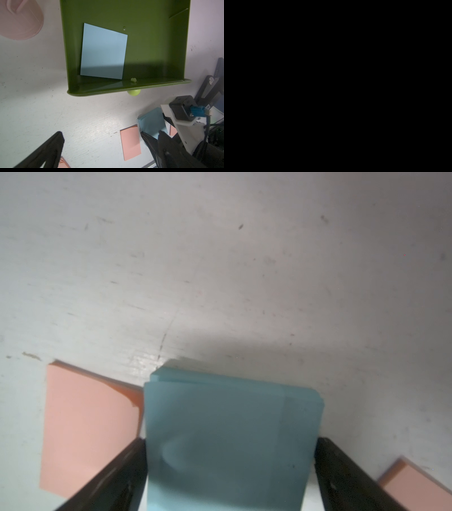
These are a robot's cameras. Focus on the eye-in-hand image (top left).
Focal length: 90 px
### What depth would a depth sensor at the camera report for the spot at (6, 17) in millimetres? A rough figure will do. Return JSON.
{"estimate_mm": 127}

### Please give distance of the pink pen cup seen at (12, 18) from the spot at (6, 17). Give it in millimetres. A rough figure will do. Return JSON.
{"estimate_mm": 6}

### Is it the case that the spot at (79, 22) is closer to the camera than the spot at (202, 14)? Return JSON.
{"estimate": true}

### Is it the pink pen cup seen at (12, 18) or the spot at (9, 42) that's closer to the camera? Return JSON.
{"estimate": "pink pen cup seen at (12, 18)"}

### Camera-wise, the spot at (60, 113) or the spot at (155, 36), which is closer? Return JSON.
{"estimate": "spot at (155, 36)"}

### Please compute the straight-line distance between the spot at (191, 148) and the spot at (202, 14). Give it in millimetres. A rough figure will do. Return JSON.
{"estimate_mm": 439}

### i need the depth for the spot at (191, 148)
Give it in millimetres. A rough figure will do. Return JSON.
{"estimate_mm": 179}

